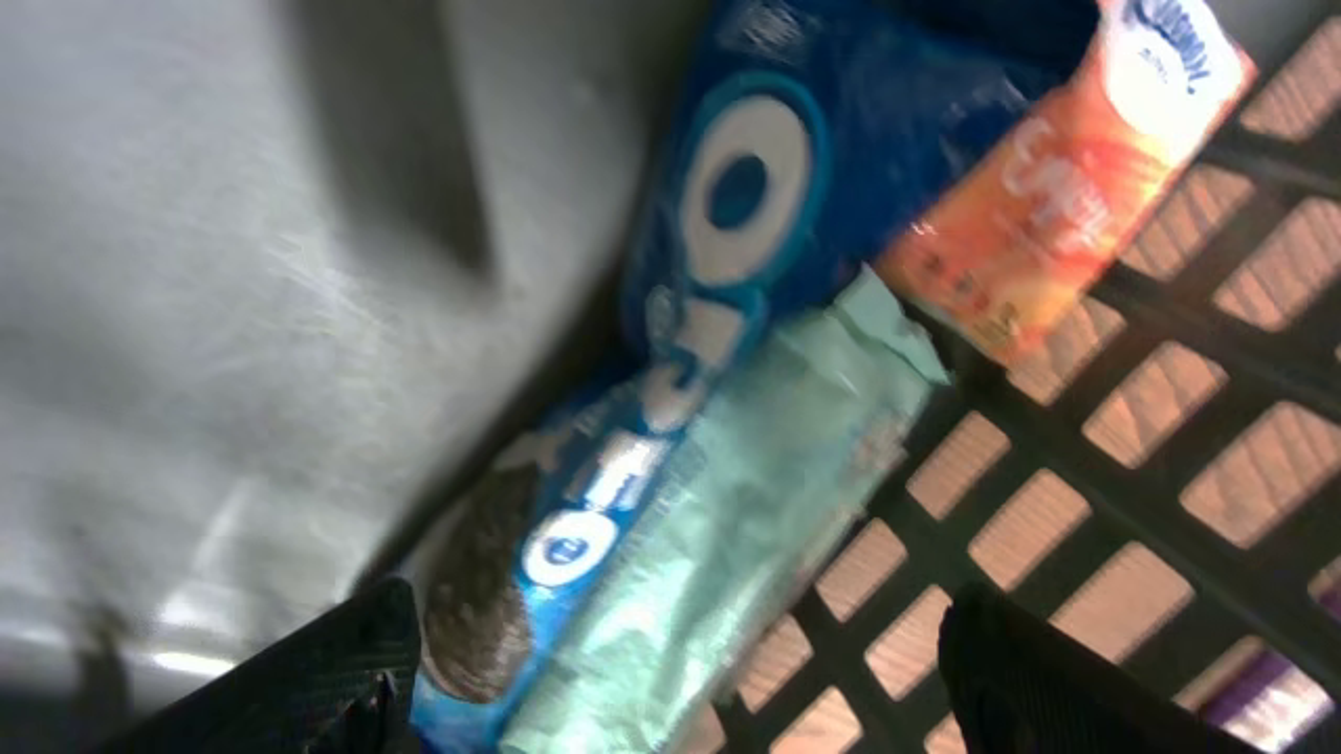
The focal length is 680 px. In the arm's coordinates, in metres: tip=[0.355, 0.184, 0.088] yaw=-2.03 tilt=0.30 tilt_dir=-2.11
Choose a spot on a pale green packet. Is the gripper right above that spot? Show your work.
Pale green packet: at (732, 522)
Where the gripper would land: (631, 518)
Gap right in the image ≈ 0.019 m
Gap up in the image ≈ -0.007 m
Image right, in the arm's axes = (cos(yaw), sin(yaw)) = (cos(-2.03), sin(-2.03)) = (-0.443, -0.896)
Image up, in the arm's axes = (-sin(yaw), cos(yaw)) = (0.896, -0.443)
Move = gap right * image right + gap up * image up = 0.019 * (-0.443, -0.896) + (-0.007) * (0.896, -0.443) = (-0.015, -0.014) m
Target = tip + move = (0.355, 0.184) + (-0.015, -0.014) = (0.340, 0.170) m
Distance to move = sqrt((-0.015)^2 + (-0.014)^2) = 0.021 m
Lined up (within 0.02 m)? 0.021 >= 0.02, so no
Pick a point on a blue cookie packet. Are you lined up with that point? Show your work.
Blue cookie packet: at (721, 210)
Where the gripper would land: (631, 518)
Gap right in the image ≈ 0.019 m
Gap up in the image ≈ 0.046 m
Image right, in the arm's axes = (cos(yaw), sin(yaw)) = (cos(-2.03), sin(-2.03)) = (-0.443, -0.896)
Image up, in the arm's axes = (-sin(yaw), cos(yaw)) = (0.896, -0.443)
Move = gap right * image right + gap up * image up = 0.019 * (-0.443, -0.896) + 0.046 * (0.896, -0.443) = (0.033, -0.037) m
Target = tip + move = (0.355, 0.184) + (0.033, -0.037) = (0.388, 0.147) m
Distance to move = sqrt(0.033^2 + (-0.037)^2) = 0.050 m
Lined up (within 0.02 m)? 0.050 >= 0.02, so no
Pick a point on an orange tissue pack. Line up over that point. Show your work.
Orange tissue pack: at (1048, 179)
Where the gripper would land: (631, 518)
Gap right in the image ≈ 0.085 m
Gap up in the image ≈ 0.049 m
Image right, in the arm's axes = (cos(yaw), sin(yaw)) = (cos(-2.03), sin(-2.03)) = (-0.443, -0.896)
Image up, in the arm's axes = (-sin(yaw), cos(yaw)) = (0.896, -0.443)
Move = gap right * image right + gap up * image up = 0.085 * (-0.443, -0.896) + 0.049 * (0.896, -0.443) = (0.006, -0.098) m
Target = tip + move = (0.355, 0.184) + (0.006, -0.098) = (0.361, 0.086) m
Distance to move = sqrt(0.006^2 + (-0.098)^2) = 0.098 m
Already lined up (within 0.02 m)? 0.098 >= 0.02, so no
